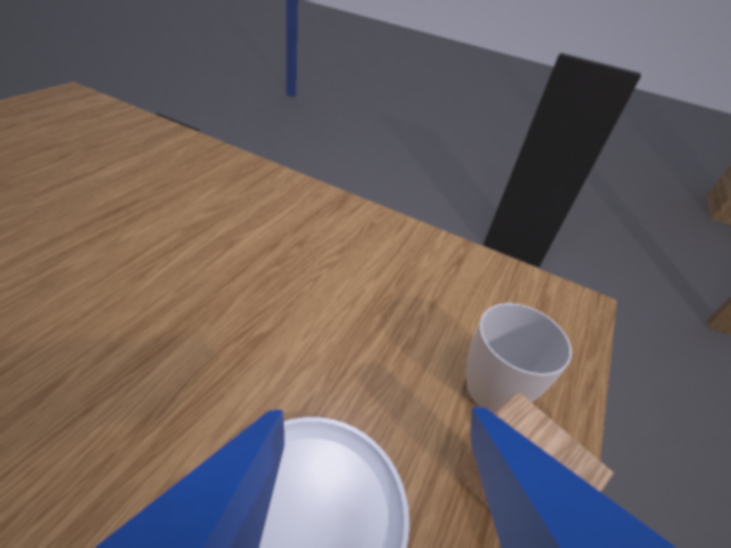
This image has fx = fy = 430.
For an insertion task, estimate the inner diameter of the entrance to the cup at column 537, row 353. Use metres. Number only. 0.069
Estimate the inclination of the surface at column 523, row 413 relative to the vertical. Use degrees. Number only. 90
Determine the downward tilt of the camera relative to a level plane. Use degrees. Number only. 42
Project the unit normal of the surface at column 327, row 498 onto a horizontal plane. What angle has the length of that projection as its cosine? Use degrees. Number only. 90
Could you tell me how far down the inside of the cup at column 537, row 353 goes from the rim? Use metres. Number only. 0.068
